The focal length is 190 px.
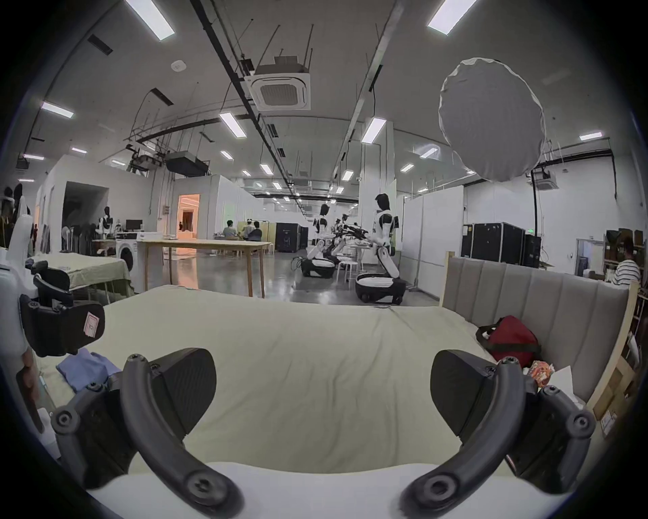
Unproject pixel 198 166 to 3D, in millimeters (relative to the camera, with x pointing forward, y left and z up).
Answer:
(5452, 4532, 3376)

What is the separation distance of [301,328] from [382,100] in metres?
6.054

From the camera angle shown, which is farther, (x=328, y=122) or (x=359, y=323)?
(x=328, y=122)

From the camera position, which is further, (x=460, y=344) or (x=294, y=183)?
(x=294, y=183)

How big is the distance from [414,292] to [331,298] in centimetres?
158.0

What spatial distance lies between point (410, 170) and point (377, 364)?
8.788 m

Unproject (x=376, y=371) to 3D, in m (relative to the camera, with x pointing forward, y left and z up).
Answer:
(0.511, -0.159, -0.341)

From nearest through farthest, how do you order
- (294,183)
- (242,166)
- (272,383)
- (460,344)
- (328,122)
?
(272,383) < (460,344) < (328,122) < (242,166) < (294,183)

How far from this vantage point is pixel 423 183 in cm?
777.0

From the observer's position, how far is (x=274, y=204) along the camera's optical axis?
7.840 metres

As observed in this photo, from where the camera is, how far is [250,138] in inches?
243.01

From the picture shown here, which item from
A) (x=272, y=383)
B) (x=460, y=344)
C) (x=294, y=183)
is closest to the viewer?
(x=272, y=383)

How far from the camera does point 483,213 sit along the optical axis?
5.645 metres

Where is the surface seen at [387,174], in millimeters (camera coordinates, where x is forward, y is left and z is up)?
(5673, -2079, 2801)

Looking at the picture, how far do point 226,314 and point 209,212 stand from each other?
6.858 metres

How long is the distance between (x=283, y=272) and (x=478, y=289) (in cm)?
416.0

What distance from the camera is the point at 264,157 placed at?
6.831 m

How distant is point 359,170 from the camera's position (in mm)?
6939

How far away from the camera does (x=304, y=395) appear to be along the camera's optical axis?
0.399 m

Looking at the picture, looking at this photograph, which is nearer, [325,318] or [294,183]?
[325,318]

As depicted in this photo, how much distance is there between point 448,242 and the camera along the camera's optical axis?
8.158 ft

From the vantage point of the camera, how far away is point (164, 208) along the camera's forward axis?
5660 millimetres

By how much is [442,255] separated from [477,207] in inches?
230.39
